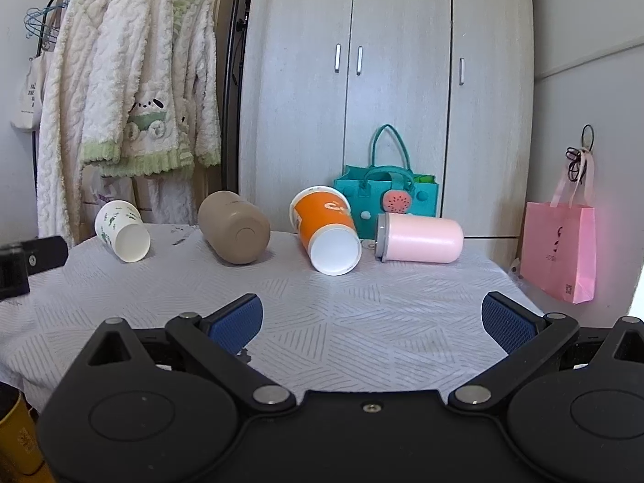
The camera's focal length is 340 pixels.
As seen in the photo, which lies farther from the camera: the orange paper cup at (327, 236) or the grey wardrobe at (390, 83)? grey wardrobe
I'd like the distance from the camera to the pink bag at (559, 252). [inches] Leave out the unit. 34.2
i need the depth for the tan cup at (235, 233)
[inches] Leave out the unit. 14.6
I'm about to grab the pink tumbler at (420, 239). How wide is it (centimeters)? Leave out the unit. 6.0
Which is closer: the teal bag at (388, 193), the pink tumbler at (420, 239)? pink tumbler
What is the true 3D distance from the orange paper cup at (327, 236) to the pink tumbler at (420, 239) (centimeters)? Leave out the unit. 12.5
